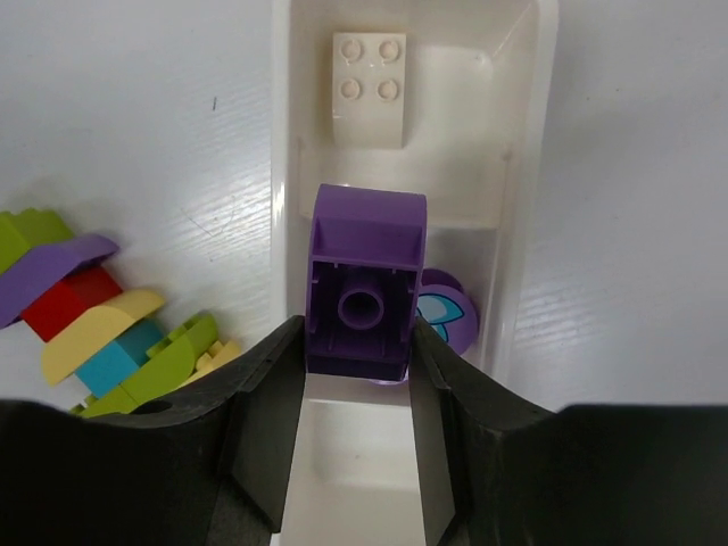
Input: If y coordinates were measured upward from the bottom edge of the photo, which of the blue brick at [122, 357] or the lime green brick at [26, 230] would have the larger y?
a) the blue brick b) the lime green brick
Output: b
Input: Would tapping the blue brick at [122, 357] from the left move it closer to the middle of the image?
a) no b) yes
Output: b
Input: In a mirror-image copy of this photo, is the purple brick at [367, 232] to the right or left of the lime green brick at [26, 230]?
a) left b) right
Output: a
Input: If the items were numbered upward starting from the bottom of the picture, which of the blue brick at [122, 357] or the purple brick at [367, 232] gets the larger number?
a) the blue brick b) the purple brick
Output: b
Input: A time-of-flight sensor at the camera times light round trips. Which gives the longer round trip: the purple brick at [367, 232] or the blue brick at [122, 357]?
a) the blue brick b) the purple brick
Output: a
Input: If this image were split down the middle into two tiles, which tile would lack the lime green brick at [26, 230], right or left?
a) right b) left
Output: a
